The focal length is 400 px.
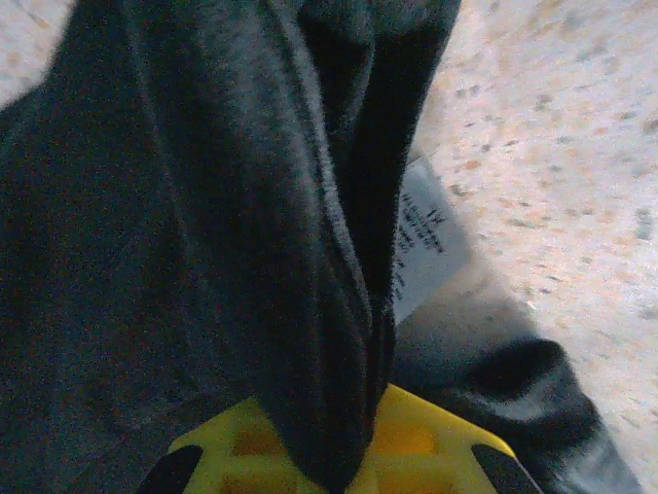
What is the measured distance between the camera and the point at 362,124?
0.096 meters

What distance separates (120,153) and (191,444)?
0.266 ft

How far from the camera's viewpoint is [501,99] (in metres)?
0.096

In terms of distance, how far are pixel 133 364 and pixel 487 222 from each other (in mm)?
115

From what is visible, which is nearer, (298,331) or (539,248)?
(298,331)

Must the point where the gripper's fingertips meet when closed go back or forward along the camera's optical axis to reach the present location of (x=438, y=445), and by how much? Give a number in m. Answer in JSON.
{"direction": "back", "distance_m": 0.029}

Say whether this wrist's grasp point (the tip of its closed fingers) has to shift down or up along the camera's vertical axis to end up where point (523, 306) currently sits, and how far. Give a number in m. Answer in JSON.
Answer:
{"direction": "up", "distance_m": 0.019}

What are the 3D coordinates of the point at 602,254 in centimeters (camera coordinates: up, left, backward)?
(-0.1, -7.1, -10.4)

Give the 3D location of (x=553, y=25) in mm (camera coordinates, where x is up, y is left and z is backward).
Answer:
(51, -51, -90)

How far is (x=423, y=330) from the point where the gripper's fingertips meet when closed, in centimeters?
3.6

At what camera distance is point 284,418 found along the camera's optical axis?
0.067m

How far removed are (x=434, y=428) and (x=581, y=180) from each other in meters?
0.072

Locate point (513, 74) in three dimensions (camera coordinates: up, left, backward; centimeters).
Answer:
(4.2, -4.3, -9.4)

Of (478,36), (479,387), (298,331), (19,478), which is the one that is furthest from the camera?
(19,478)

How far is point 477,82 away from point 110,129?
9.5cm

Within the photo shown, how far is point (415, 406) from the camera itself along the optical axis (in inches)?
2.98

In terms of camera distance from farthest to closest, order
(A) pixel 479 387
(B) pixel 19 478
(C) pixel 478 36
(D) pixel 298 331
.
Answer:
(B) pixel 19 478
(A) pixel 479 387
(C) pixel 478 36
(D) pixel 298 331

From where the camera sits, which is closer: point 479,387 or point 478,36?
point 478,36

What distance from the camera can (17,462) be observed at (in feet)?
0.468

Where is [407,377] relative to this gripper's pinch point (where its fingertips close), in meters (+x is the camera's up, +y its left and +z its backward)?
(-0.003, -0.022, -0.028)

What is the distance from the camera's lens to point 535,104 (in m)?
0.095

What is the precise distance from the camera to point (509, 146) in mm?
99

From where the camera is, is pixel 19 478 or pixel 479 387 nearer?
pixel 479 387

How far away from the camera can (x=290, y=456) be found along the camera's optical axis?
61 millimetres

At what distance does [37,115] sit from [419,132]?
0.102m

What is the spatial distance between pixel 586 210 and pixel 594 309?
2.8cm

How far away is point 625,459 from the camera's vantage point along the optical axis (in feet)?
0.395
